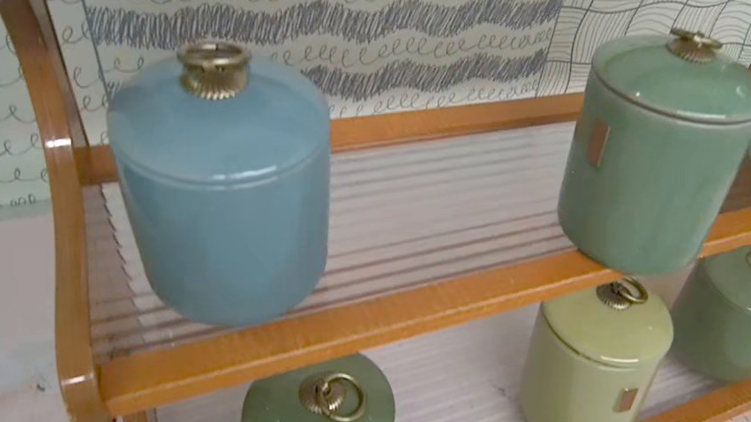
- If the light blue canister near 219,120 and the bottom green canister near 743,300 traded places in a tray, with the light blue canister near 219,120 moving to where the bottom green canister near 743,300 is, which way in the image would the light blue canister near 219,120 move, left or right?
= right
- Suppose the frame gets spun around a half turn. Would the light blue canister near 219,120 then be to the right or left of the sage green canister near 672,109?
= right
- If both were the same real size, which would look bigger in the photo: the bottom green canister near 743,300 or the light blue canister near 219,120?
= the light blue canister
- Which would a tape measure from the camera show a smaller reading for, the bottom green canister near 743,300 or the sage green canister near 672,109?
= the sage green canister
